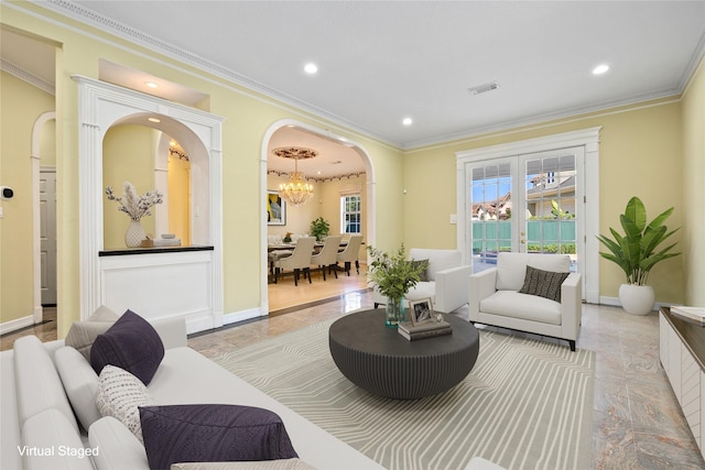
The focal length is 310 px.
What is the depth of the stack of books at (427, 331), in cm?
217.8
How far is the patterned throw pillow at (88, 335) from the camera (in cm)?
148.0
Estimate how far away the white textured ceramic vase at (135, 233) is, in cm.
327.1
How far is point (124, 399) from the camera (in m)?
1.01
